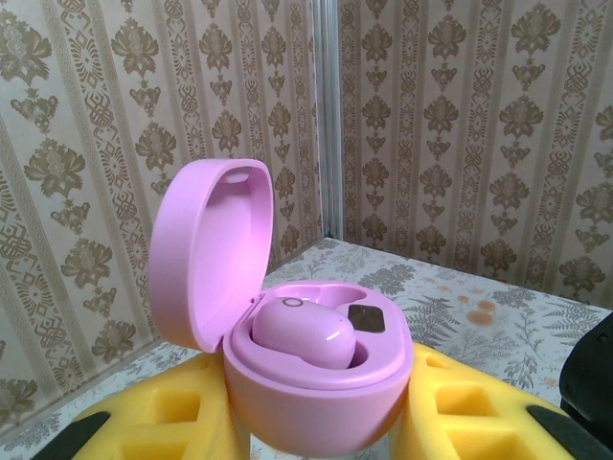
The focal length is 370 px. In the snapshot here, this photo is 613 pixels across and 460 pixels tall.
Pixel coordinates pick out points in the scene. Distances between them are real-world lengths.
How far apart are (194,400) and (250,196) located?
0.06 metres

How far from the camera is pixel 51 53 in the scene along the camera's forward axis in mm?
438

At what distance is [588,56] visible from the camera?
1.843 feet

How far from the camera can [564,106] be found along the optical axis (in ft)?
1.97

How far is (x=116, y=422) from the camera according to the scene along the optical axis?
58 mm

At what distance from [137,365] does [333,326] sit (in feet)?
1.90

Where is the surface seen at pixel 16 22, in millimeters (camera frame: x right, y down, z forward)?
(-323, -230, 409)

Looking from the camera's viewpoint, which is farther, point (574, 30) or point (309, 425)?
point (574, 30)

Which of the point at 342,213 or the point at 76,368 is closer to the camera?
the point at 76,368

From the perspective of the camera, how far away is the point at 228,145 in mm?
676

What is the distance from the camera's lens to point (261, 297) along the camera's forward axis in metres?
0.10

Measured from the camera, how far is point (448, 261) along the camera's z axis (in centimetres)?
82.2

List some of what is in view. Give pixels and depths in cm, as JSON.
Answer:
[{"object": "pink charging case", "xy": [316, 393], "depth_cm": 6.0}]

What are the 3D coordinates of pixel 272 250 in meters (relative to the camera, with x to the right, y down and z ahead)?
(-0.086, 0.046, 0.859)

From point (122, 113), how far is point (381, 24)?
520 millimetres

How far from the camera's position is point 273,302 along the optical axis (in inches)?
3.00

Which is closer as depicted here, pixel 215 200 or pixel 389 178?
pixel 215 200

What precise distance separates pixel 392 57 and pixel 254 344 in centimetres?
78.5
